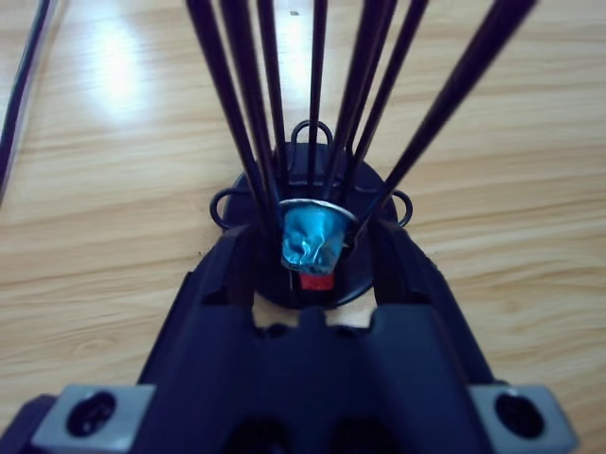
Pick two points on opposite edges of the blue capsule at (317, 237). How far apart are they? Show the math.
Actual span ≈ 3.0 cm
Opposite edges: (317, 200), (317, 274)
Apparent span = 274 - 200 = 74 px
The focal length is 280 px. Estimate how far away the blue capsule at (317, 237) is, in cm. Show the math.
Distance from the camera = focal length × actual span / apparent span = 280 × 3.0 / 74 = 11.4 cm
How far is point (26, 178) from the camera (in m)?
0.18
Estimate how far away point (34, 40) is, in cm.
20.5
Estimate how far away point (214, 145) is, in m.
0.20
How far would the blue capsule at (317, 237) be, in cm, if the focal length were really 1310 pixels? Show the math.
Distance from the camera = focal length × actual span / apparent span = 1310 × 3.0 / 74 = 53.1 cm
